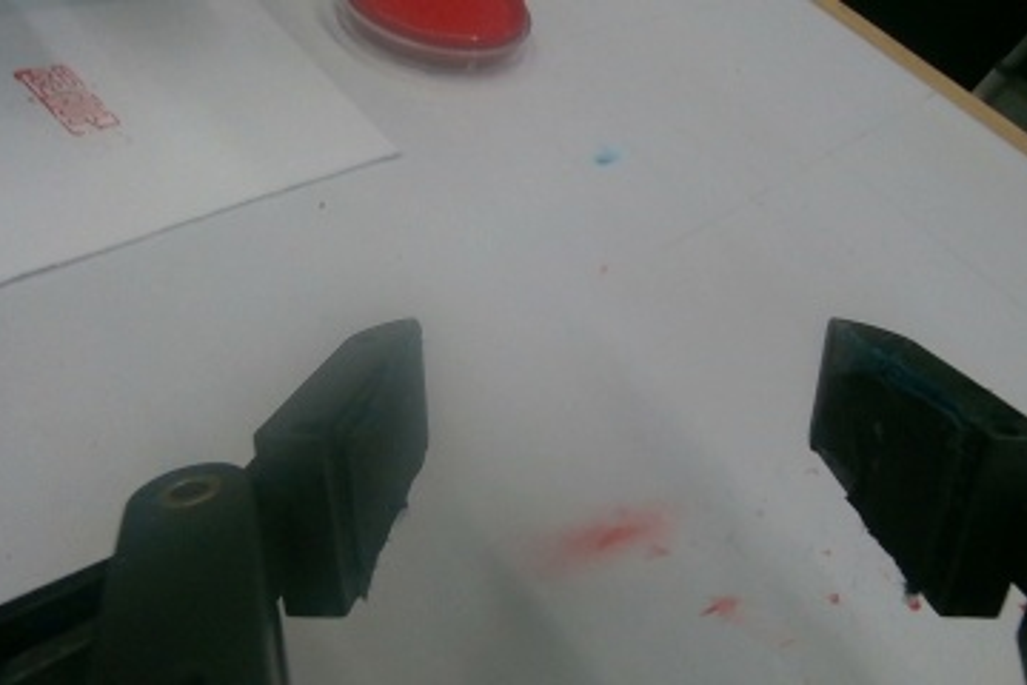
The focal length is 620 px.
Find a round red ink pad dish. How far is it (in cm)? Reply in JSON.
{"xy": [446, 32], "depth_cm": 23.6}
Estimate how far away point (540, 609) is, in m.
0.138
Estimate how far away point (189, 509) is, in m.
0.062
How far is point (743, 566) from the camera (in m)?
0.158
